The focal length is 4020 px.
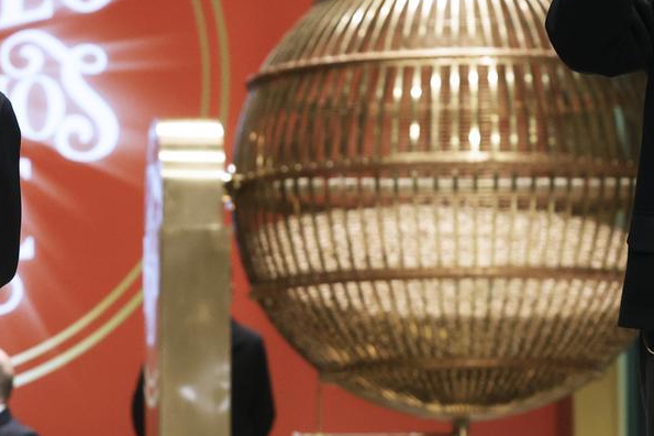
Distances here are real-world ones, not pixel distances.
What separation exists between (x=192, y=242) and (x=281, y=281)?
418mm

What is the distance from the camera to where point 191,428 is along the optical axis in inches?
314

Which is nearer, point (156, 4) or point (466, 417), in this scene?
point (466, 417)

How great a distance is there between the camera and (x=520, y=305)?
8205 millimetres

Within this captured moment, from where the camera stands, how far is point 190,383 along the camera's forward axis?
26.3 feet

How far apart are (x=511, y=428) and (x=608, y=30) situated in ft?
31.5

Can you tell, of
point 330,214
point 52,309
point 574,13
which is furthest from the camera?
point 52,309

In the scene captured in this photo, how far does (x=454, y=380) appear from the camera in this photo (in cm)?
844

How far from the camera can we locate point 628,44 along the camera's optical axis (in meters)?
5.00

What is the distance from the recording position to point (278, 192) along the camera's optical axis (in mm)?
8367

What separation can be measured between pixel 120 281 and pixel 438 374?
19.4 feet

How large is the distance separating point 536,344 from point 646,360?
3254 mm

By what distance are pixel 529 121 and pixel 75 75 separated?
6154 mm

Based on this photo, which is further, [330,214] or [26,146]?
[26,146]

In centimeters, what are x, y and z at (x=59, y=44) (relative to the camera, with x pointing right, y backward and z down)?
(-95, -1428, -62)

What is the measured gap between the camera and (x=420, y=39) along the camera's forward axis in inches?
333

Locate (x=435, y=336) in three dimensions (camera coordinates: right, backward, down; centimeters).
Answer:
(22, -824, 24)

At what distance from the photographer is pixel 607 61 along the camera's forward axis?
501 cm

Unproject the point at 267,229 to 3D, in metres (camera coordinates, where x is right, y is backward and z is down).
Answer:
(-0.12, -8.45, 0.02)

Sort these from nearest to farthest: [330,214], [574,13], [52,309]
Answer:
1. [574,13]
2. [330,214]
3. [52,309]

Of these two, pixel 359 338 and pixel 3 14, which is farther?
pixel 3 14

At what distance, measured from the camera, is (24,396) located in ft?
46.6

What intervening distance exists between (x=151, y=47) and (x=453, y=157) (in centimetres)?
634
